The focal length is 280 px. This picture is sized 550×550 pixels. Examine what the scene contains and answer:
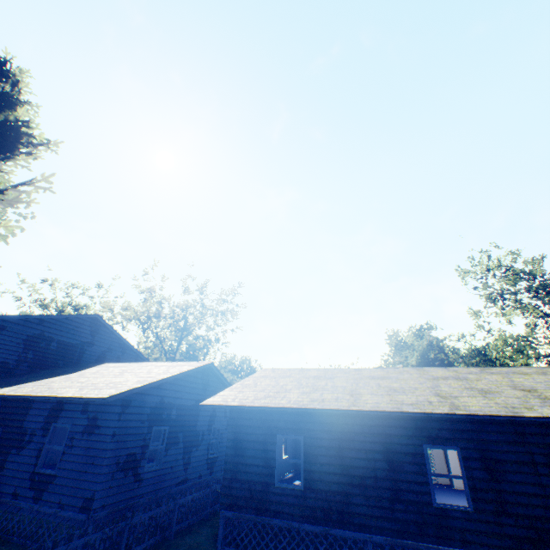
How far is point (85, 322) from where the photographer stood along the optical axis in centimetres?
1969

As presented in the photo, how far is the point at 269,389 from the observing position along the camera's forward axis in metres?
11.9

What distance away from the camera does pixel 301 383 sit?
12609mm

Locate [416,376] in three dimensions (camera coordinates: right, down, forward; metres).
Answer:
(6.43, 4.63, 12.51)

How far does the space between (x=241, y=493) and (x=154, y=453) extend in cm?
1257

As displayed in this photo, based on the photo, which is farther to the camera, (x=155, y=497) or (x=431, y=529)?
(x=155, y=497)

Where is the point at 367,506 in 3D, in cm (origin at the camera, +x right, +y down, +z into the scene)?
(293, 734, 872)

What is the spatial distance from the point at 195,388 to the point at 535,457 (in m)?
13.7

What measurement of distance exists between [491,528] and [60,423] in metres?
14.8

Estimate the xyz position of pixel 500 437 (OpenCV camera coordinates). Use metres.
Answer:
(6.94, 5.01, 8.46)

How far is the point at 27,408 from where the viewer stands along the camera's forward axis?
38.1 feet

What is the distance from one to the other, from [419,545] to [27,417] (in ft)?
49.1

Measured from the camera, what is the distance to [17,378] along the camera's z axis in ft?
46.0

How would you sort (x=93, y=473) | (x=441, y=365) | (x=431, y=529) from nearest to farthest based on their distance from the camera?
(x=431, y=529)
(x=93, y=473)
(x=441, y=365)

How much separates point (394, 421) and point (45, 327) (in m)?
20.1

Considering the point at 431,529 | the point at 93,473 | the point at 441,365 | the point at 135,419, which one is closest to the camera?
the point at 431,529

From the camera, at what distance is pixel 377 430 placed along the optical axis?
9531 mm

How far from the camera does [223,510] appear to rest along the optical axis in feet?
32.2

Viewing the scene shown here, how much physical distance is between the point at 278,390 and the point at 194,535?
20.0 ft

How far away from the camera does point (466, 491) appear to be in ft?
26.9

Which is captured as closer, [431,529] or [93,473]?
[431,529]

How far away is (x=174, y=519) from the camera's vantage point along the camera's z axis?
10320mm
